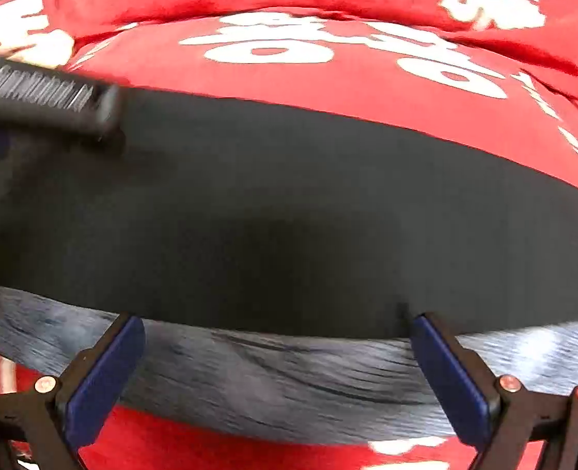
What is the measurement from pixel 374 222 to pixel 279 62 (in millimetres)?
202

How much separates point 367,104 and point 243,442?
24.9 centimetres

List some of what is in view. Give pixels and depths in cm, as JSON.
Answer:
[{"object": "dark pants", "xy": [285, 209], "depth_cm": 15.7}]

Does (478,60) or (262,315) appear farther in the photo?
(478,60)

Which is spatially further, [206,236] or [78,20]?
[78,20]

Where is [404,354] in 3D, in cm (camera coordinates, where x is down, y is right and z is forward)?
(5.5, 5.4, 13.4)

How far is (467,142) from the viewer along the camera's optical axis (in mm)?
221

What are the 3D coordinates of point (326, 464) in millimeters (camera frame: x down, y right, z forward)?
(115, 20, 129)

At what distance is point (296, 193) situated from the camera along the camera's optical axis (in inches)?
6.33

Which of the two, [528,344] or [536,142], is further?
[536,142]

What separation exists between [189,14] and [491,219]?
447mm

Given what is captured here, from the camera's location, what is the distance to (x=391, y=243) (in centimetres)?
15.0

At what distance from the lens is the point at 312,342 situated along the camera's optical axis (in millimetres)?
136

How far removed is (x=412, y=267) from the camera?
0.146 meters

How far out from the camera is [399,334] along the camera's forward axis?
134 millimetres

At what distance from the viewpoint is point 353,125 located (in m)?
0.179

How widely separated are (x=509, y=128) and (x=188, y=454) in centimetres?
35.8

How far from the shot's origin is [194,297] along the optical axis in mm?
141
